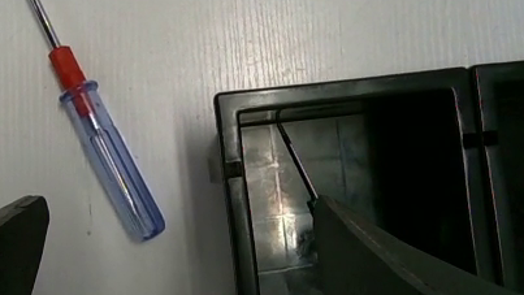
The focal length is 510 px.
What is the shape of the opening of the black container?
Roughly rectangular
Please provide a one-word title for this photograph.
Workbench
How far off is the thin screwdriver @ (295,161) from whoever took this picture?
306 millimeters
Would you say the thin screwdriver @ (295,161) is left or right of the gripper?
Right
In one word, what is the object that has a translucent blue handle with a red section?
Screwdriver
